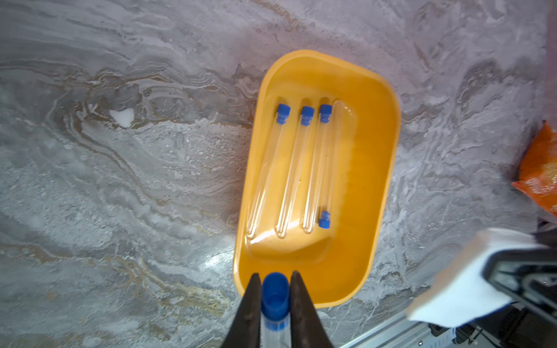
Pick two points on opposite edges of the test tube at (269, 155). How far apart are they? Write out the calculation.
Actual size: about 15.8 cm
Edge pixels: (248, 237), (284, 104)
Size in pixels = sqrt((284 - 248)^2 + (237 - 104)^2) = 138 px
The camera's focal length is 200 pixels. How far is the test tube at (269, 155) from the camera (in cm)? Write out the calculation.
Depth = focal length * actual size / size in pixels = 200 * 15.8 / 138 = 22.9 cm
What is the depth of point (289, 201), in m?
0.256
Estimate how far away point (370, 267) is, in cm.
23.1
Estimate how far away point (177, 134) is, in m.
0.216
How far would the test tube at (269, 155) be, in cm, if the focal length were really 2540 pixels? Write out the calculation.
Depth = focal length * actual size / size in pixels = 2540 * 15.8 / 138 = 290.8 cm
